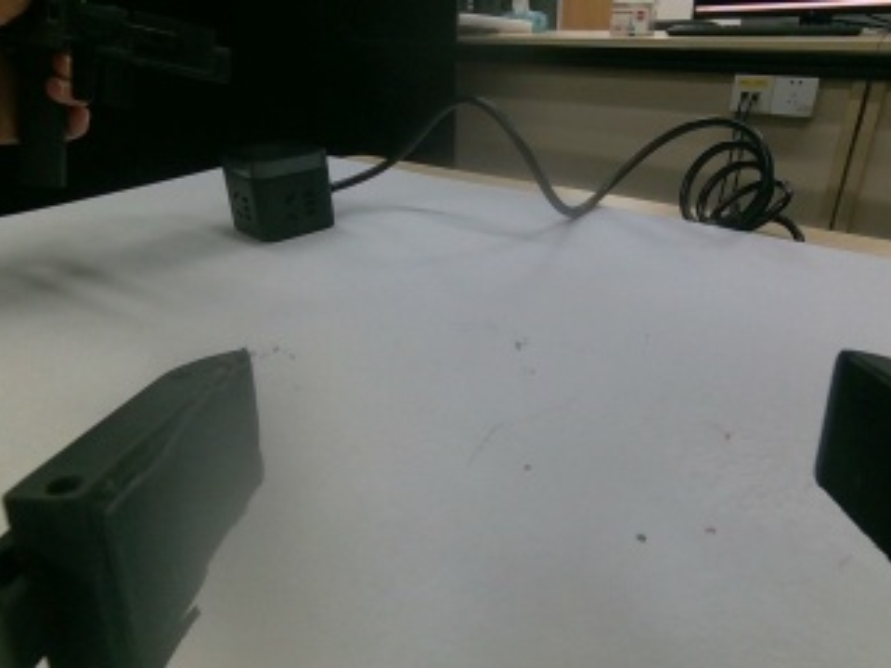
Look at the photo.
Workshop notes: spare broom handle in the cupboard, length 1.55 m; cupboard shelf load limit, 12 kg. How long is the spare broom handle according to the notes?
1.55 m
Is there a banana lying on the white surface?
No, there is no banana on the white surface.
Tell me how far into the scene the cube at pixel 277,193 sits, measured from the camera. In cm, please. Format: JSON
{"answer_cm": 41.3}
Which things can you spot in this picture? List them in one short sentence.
I can see a black power cube with a coiled cable, a white tabletop, two dark gripper jaws, part of a hand by a black device, a wall socket, and a keyboard and screen in the background.
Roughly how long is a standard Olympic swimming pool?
A standard Olympic swimming pool is 50 metres long.
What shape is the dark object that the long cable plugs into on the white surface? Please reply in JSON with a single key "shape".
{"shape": "cube"}
